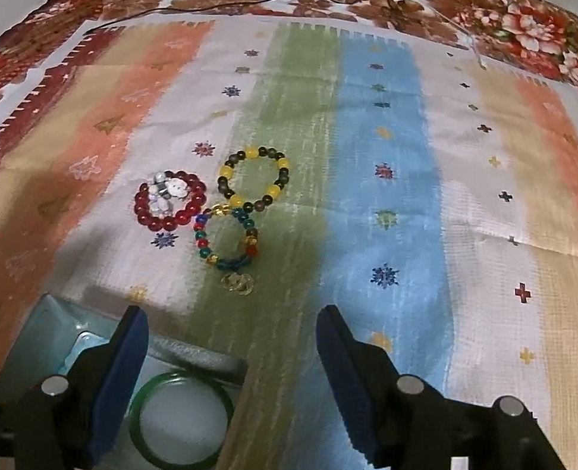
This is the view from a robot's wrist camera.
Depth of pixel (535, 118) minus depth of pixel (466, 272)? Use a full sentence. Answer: Measured from the camera, pixel (535, 118) sits behind pixel (466, 272) by 6.2 inches.
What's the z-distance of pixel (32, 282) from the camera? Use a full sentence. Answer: The range from the camera to pixel (32, 282) is 10.3 inches.
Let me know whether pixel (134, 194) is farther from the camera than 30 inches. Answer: nope
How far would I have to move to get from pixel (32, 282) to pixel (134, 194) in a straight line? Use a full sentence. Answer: The straight-line distance between pixel (32, 282) and pixel (134, 194) is 5.2 inches.
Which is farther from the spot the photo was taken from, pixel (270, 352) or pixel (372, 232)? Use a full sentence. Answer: When pixel (270, 352) and pixel (372, 232) are compared by camera distance, the farther is pixel (372, 232).
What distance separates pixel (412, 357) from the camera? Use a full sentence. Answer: The estimated depth of pixel (412, 357) from the camera is 9.8 inches.
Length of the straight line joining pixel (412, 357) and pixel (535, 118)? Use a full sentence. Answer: A string stretched from pixel (412, 357) to pixel (535, 118) would measure 17.6 inches.
